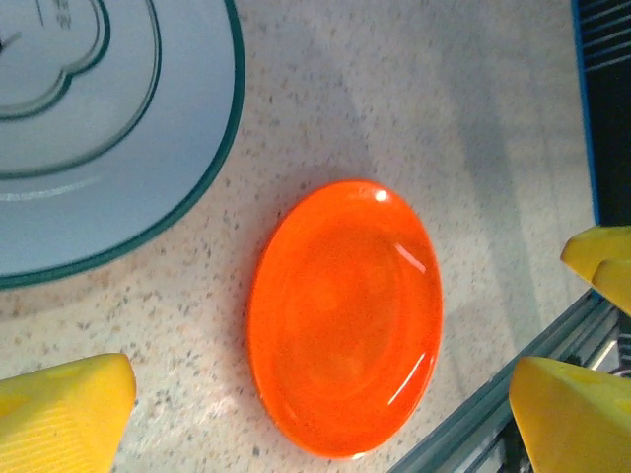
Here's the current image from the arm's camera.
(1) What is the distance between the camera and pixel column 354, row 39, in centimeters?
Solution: Estimated at 24.6 centimeters.
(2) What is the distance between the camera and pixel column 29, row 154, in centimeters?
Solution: Estimated at 12.9 centimeters.
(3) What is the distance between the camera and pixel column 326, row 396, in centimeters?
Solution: Estimated at 21.0 centimeters.
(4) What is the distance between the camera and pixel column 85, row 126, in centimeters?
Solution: Estimated at 14.1 centimeters.
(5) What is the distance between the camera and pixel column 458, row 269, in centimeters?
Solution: Estimated at 31.6 centimeters.
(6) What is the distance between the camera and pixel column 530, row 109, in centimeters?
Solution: Estimated at 43.2 centimeters.
